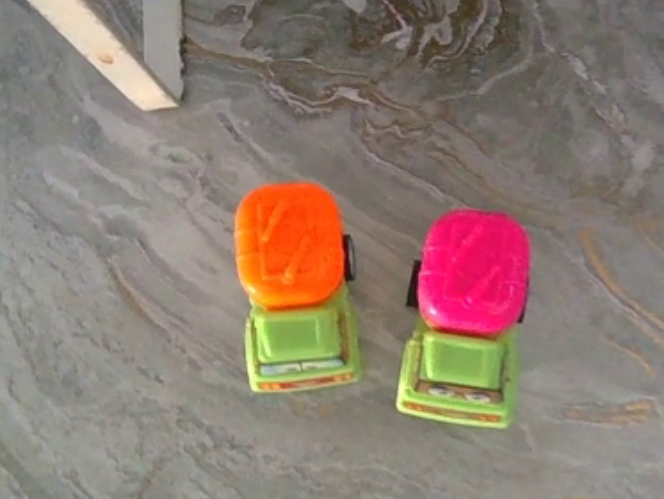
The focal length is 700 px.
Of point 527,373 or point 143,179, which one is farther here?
point 143,179

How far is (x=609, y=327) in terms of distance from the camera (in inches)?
7.18

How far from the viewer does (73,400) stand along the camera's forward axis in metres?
0.202

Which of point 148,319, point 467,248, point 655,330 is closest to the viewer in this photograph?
point 467,248

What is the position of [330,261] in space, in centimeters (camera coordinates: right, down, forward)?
(0.0, 0.3, 16.3)

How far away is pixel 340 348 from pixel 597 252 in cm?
7.6

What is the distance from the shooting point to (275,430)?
0.629 ft

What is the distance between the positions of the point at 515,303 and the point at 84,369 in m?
0.124

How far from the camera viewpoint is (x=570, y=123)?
0.195 m

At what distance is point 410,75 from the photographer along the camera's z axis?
0.205 meters

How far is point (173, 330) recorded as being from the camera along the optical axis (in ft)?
0.661

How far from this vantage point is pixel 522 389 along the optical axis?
0.601ft

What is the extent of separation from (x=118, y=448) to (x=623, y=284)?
148 mm

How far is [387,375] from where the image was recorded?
0.190 metres

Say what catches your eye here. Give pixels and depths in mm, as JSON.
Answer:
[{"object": "pink-topped truck", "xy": [467, 316], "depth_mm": 157}, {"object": "orange-topped truck", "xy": [294, 287], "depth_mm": 162}]

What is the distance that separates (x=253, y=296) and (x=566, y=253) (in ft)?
0.285

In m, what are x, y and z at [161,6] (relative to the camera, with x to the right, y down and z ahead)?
(-0.052, -0.074, 0.219)
